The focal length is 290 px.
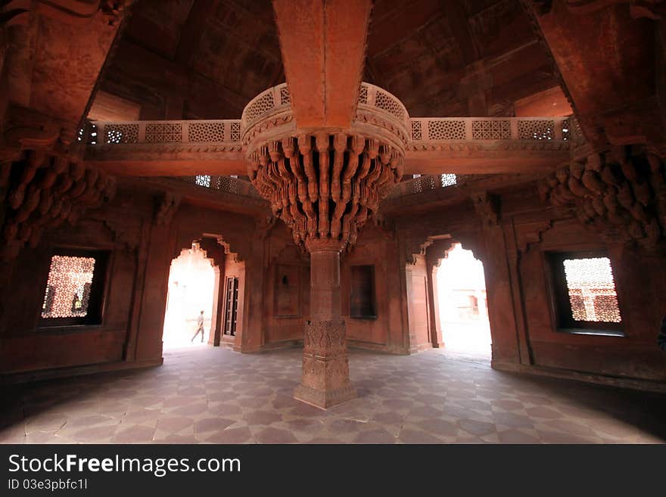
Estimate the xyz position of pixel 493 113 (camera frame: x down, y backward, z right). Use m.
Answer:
(-3.51, -7.64, 4.19)

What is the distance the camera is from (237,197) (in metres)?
8.44

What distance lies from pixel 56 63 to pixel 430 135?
5.44m

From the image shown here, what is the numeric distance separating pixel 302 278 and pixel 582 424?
27.7ft

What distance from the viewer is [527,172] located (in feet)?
19.9

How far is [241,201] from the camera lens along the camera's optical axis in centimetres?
852

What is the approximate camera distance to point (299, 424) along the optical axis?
3756 millimetres

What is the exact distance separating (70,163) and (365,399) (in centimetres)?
652

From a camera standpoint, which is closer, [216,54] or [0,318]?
[0,318]

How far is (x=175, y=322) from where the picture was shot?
55.3ft

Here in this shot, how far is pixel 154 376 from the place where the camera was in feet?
20.2

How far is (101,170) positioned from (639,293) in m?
10.7

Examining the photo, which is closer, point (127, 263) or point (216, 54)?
point (127, 263)

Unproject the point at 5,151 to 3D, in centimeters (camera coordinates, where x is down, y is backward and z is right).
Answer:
(-133, -404, -450)

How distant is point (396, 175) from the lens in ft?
16.9

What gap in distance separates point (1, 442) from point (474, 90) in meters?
11.1

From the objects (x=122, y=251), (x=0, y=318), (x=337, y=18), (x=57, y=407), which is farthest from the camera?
(x=122, y=251)

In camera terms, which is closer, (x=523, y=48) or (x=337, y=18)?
(x=337, y=18)

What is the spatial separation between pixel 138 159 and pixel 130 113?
3.43m

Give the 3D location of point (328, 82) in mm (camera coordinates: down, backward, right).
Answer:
(-1638, -2887, -41)

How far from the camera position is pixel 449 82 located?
8.73 m

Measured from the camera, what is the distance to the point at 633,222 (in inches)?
212

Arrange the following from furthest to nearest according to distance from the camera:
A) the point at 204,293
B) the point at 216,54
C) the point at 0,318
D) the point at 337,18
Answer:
the point at 204,293 → the point at 216,54 → the point at 0,318 → the point at 337,18
